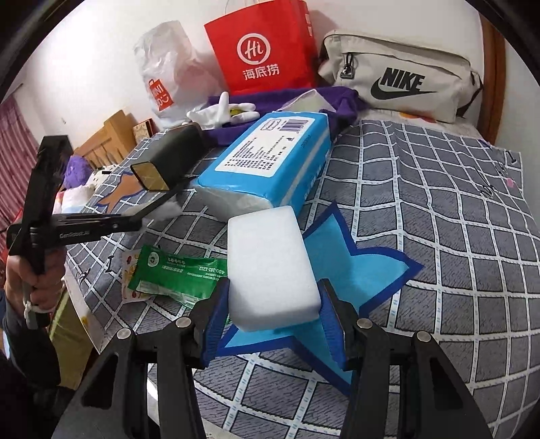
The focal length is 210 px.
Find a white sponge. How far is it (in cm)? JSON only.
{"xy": [272, 291], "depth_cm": 10.4}
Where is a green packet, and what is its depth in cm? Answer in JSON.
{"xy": [188, 279], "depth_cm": 17.4}
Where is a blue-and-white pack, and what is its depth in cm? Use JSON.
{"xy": [270, 166], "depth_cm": 16.8}
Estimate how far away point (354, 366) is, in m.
0.06
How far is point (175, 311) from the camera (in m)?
0.17
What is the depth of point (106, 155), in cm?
101.9
